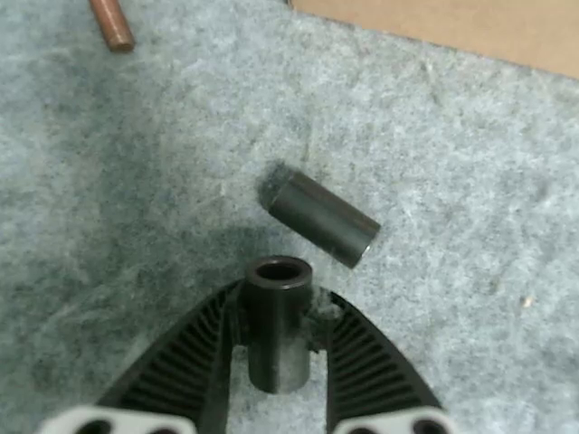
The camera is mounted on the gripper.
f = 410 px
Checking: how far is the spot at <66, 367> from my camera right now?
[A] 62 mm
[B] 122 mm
B
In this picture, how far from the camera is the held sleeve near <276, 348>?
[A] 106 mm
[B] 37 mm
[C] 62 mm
A
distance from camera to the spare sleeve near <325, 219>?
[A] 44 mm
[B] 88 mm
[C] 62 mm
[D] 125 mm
D
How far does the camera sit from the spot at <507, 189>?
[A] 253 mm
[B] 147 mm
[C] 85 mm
B
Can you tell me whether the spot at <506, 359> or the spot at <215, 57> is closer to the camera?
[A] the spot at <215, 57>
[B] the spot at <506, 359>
B
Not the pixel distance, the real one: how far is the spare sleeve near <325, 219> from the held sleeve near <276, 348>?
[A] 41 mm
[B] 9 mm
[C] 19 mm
A
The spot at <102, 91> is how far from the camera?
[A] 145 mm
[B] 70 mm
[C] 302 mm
A
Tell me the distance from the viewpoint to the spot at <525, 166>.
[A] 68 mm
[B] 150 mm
B
